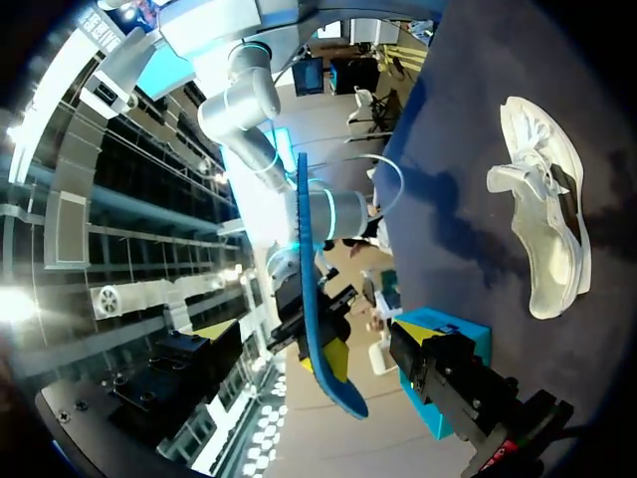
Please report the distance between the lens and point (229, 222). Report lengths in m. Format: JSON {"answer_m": 5.96}
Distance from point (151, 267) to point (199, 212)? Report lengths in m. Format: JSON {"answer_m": 2.19}
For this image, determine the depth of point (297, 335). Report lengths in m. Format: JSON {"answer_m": 0.25}
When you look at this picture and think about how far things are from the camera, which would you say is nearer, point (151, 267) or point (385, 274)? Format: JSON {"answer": "point (385, 274)"}
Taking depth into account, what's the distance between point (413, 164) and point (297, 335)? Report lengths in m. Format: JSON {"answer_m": 0.61}
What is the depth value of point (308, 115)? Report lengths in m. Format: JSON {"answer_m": 2.20}
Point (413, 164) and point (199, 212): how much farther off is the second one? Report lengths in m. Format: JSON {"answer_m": 4.64}
